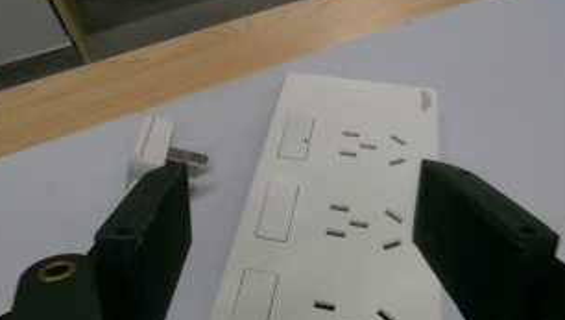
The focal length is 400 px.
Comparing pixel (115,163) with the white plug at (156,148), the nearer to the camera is the white plug at (156,148).
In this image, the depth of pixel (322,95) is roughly 22.3 centimetres.
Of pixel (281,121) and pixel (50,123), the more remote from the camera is pixel (50,123).
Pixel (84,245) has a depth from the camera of 19.6 centimetres.
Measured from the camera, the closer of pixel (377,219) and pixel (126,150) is pixel (377,219).
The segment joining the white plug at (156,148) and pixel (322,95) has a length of 9.4 centimetres.
